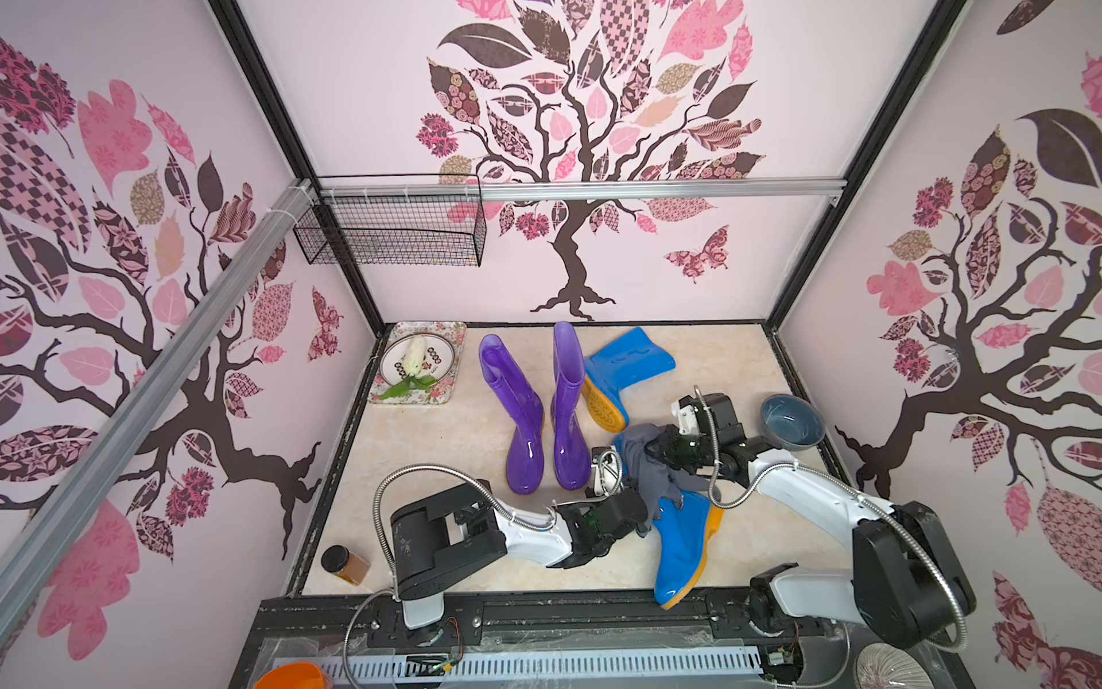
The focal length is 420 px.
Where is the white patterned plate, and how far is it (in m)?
(440, 354), 1.149 m
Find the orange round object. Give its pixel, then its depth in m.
(283, 676), 0.642 m
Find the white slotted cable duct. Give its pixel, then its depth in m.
(378, 673), 0.707 m
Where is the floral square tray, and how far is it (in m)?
(421, 362), 1.100 m
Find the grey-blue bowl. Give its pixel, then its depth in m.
(790, 424), 1.004 m
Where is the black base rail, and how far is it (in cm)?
(334, 626), 75.5 cm
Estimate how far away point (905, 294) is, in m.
0.810
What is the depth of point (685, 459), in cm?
76.4
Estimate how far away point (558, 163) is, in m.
0.916
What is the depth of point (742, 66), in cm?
77.9
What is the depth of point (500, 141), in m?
0.878
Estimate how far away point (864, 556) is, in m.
0.439
